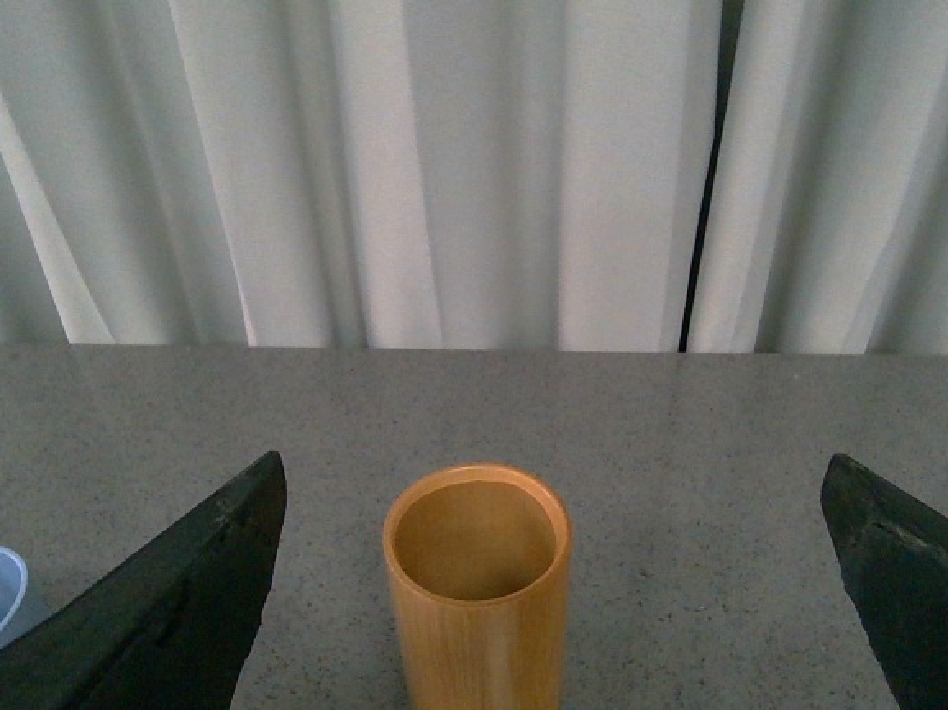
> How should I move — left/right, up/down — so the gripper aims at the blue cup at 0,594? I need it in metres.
0.253 m to the left, 0.210 m down
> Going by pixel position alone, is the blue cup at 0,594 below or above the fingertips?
Below
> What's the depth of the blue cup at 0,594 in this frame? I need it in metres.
Approximately 0.325 m
